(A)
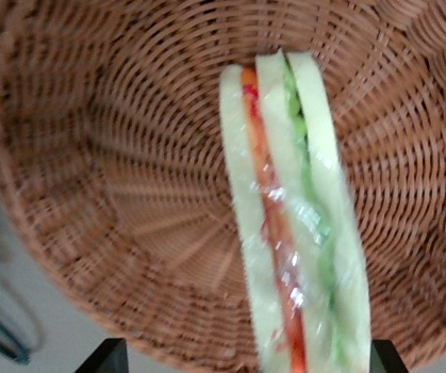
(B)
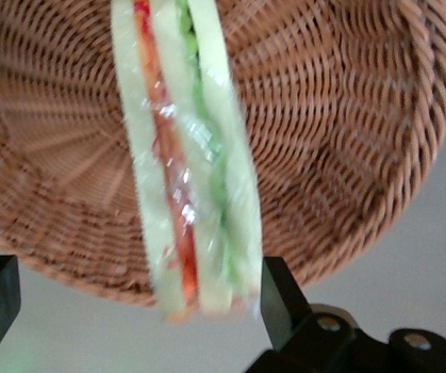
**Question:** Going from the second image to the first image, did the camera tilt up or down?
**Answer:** up

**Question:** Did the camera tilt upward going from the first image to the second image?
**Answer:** no

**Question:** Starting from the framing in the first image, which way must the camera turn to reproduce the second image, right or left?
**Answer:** right

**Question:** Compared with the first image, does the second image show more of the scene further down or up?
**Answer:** down

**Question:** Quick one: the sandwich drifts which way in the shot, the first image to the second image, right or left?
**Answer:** left

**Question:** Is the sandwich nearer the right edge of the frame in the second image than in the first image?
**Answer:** no

